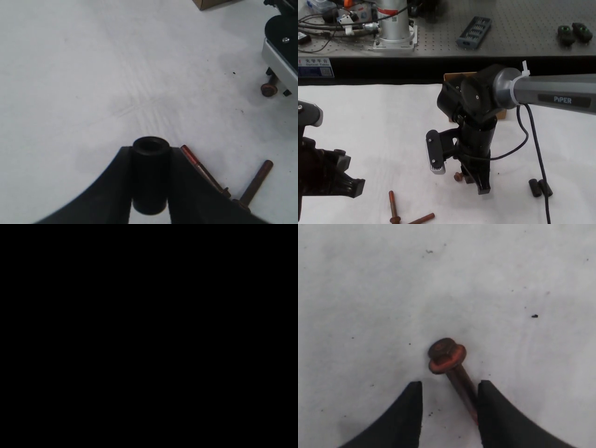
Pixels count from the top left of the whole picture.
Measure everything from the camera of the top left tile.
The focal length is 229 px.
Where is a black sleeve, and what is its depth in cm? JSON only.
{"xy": [150, 182], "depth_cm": 10.6}
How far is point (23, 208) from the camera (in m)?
0.255
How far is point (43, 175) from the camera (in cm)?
27.1
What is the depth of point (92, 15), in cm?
39.4
